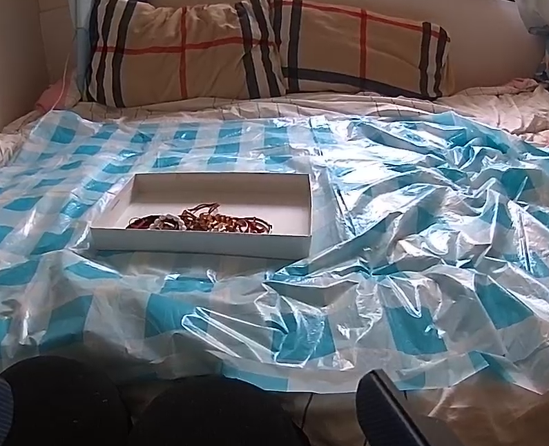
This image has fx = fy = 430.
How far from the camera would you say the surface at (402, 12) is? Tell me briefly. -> About 131.6 cm.
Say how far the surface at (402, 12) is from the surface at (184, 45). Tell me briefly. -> Around 76.2 cm, point to point.
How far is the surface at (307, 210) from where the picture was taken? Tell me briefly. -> 63.4 cm from the camera.
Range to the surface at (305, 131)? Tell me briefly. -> Somewhere near 101.3 cm.
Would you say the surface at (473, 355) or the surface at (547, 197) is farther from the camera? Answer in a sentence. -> That's the surface at (547, 197).
